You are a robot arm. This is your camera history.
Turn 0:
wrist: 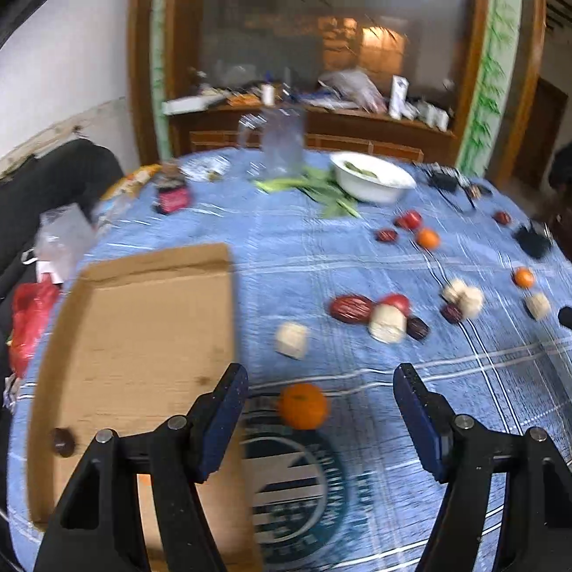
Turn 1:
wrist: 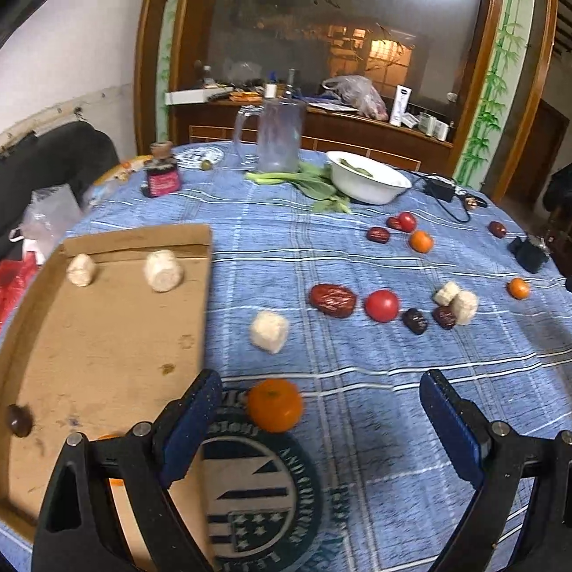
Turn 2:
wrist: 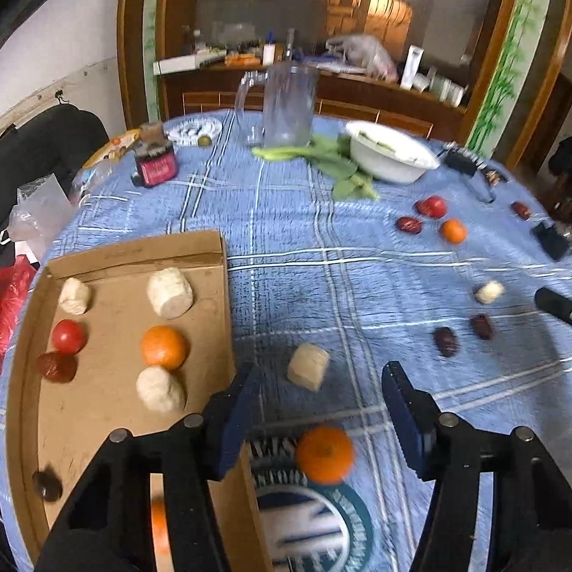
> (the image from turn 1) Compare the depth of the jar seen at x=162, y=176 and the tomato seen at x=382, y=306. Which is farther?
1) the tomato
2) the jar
2
